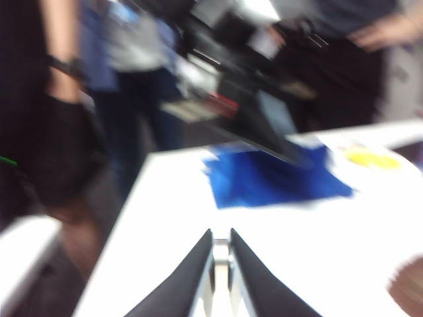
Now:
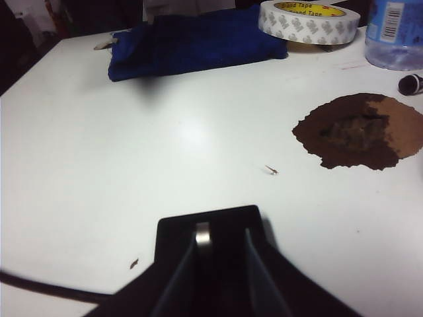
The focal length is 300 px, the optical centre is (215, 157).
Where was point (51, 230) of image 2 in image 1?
out of view
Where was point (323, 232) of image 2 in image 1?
out of view
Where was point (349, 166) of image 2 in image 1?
out of view
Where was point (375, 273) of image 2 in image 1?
out of view
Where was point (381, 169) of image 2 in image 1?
out of view
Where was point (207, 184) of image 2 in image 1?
out of view
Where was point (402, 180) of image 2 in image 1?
out of view
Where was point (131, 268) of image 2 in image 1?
out of view
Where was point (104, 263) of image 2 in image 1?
out of view
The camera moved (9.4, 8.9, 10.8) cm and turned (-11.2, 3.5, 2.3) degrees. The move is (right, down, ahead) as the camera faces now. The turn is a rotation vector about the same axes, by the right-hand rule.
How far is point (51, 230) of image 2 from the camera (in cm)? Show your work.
Match in image 1: out of view, so can't triangulate
Depth ≈ 17.4 cm
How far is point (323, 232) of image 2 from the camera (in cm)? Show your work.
Match in image 1: out of view, so can't triangulate
Depth ≈ 15.8 cm
